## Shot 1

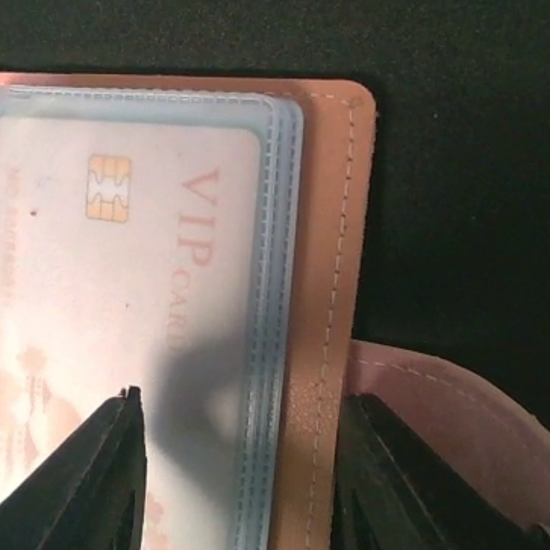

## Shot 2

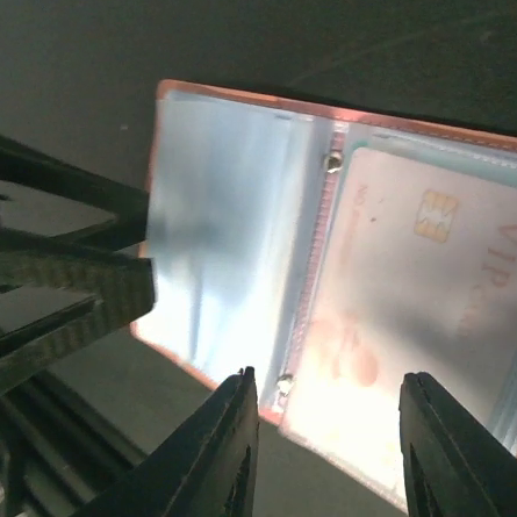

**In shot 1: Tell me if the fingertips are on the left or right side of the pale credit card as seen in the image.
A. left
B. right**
B

